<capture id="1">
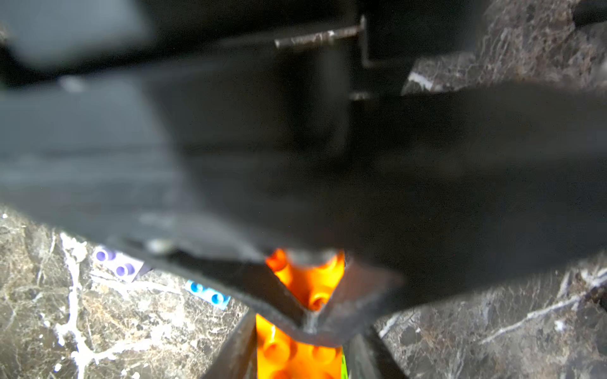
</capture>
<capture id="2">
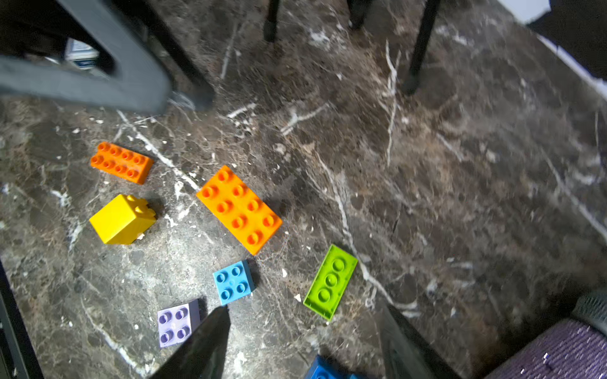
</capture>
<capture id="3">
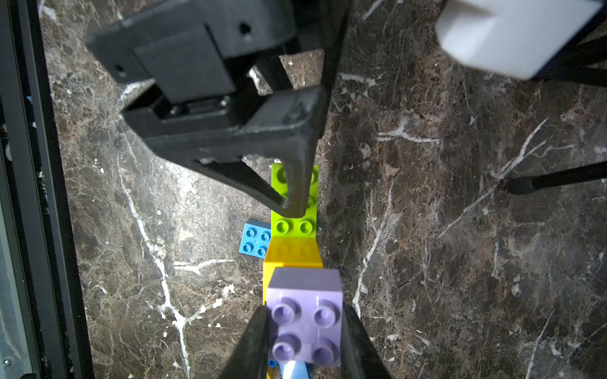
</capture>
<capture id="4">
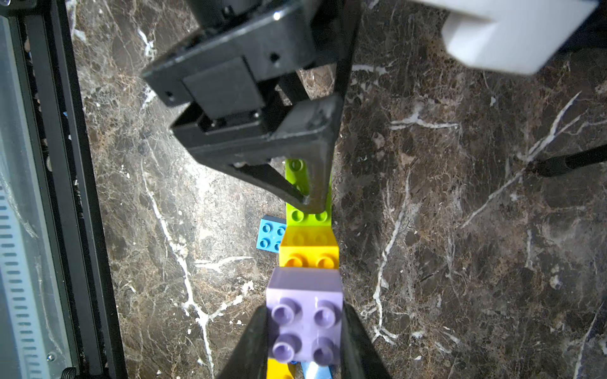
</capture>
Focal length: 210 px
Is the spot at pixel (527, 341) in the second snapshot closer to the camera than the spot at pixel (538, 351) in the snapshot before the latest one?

yes

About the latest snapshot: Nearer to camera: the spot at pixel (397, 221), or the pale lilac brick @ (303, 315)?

pale lilac brick @ (303, 315)

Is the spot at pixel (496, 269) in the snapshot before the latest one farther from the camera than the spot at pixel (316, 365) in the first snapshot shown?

yes

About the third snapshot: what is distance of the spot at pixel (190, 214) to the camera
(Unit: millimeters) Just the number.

243

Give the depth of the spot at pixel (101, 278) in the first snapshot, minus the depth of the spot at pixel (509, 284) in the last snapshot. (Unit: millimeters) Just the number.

-80

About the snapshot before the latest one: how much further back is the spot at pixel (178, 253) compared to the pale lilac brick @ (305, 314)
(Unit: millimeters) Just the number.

163

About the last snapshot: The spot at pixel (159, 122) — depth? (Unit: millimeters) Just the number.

240

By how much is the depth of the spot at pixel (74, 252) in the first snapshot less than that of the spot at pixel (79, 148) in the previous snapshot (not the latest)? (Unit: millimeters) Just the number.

60

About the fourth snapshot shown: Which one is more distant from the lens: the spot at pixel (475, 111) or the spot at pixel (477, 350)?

spot at pixel (477, 350)

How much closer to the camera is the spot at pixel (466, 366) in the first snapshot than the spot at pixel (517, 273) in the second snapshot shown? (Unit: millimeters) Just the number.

58

